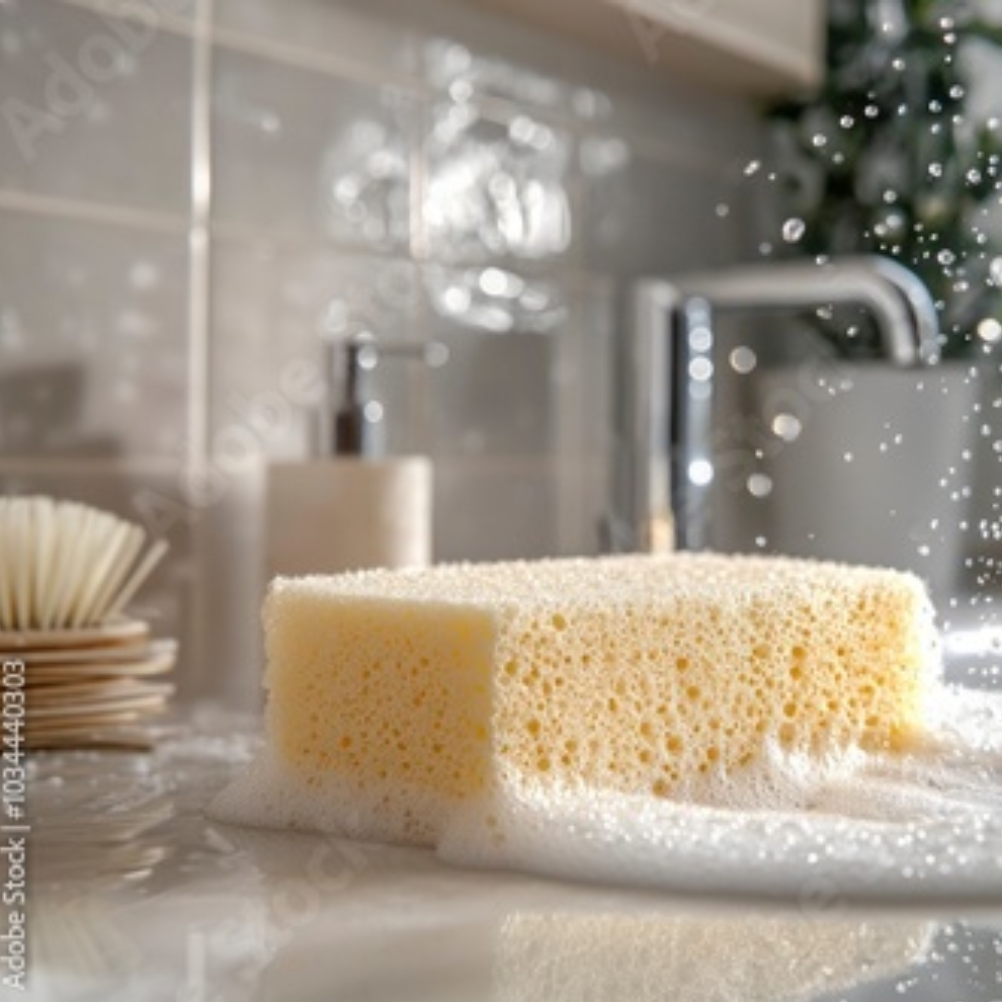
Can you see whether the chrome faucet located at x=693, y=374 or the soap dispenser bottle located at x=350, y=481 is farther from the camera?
the chrome faucet
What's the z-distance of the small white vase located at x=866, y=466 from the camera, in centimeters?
137.4 cm
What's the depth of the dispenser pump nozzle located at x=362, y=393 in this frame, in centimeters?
113.3 cm
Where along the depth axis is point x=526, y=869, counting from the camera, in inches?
31.8 in
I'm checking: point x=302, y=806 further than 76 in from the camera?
no
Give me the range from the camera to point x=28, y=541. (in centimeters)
98.1 cm
